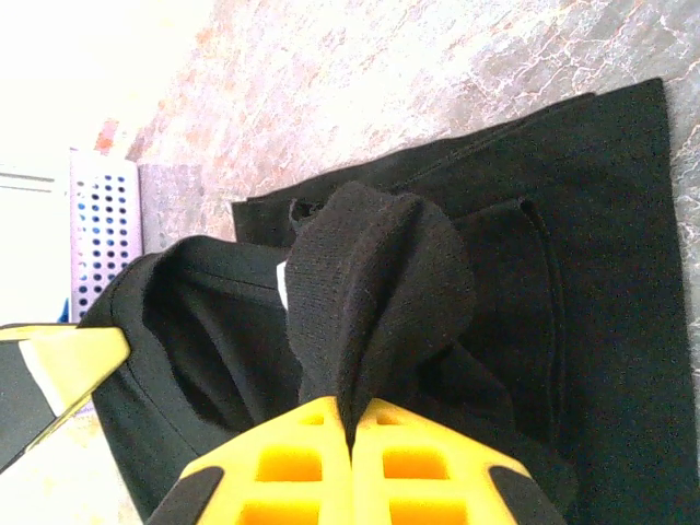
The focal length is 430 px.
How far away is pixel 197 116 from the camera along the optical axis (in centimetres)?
41.4

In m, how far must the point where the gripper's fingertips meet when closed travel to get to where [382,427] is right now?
0.019

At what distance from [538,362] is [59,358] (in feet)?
0.635

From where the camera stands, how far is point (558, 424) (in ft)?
0.449

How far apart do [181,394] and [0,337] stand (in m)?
0.080

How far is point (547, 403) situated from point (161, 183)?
0.482m

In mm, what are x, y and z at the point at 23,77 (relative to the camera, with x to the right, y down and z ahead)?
(-380, -208, 486)

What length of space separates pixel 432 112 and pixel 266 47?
7.09 inches

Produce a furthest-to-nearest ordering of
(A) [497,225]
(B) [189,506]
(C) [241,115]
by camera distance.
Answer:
(C) [241,115] → (A) [497,225] → (B) [189,506]

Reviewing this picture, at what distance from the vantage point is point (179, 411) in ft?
0.627

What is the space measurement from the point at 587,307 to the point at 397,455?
0.095 m

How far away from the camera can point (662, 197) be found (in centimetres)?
12.3

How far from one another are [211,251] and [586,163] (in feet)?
0.554

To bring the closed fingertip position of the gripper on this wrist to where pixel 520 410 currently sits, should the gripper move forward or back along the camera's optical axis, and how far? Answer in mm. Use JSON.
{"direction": "forward", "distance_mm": 50}

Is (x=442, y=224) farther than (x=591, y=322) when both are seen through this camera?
No

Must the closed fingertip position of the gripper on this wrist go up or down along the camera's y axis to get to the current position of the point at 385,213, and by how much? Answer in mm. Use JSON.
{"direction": "up", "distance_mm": 46}

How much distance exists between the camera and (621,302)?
129mm

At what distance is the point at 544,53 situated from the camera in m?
0.153

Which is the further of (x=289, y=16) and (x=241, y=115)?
(x=241, y=115)

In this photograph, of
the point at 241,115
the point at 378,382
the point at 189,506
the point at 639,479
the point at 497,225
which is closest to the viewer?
the point at 189,506

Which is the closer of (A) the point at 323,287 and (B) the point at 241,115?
(A) the point at 323,287

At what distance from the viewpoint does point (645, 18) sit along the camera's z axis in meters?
0.129

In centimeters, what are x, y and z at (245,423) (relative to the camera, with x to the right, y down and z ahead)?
(-4.9, 7.4, 19.1)

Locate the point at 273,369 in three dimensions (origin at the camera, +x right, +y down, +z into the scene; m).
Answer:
(-0.039, 0.053, 0.204)

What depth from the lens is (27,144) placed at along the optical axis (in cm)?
61.9

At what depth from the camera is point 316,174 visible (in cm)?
25.8

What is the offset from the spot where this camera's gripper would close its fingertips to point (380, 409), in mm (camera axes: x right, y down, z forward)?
(5, -6, -10)
